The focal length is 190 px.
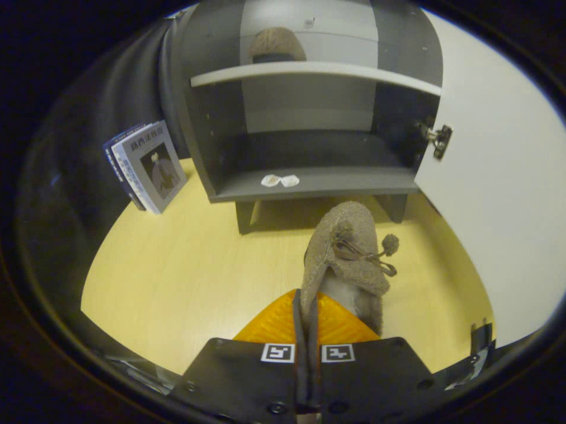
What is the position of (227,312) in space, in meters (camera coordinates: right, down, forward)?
(-0.086, 0.166, 0.240)

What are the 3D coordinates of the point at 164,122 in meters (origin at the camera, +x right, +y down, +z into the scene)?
(-0.308, -0.258, 0.366)

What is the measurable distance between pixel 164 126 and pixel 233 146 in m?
0.24

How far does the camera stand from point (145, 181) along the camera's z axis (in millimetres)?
359

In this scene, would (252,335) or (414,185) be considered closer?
(252,335)

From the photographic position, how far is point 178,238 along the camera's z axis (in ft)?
1.16

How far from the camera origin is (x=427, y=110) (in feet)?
0.66

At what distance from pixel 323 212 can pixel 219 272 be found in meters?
0.23

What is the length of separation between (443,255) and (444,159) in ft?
0.71

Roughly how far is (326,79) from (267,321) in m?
0.52

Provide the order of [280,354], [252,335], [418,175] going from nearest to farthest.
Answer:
[280,354] < [252,335] < [418,175]

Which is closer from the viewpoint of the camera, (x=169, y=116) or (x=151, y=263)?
(x=151, y=263)

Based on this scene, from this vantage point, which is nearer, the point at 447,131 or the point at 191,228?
the point at 447,131

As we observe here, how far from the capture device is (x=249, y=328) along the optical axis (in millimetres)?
88

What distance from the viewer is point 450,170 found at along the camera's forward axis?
174 mm

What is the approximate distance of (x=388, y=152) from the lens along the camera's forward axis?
13.26 inches

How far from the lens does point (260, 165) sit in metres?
0.31

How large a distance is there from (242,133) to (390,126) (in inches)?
12.86

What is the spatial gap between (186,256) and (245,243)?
12.0cm

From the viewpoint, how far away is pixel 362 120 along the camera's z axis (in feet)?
1.41

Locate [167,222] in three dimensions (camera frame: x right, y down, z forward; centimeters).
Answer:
(-27.0, 2.4, 39.3)

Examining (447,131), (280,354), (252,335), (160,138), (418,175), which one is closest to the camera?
(280,354)

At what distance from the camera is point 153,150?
0.36 m
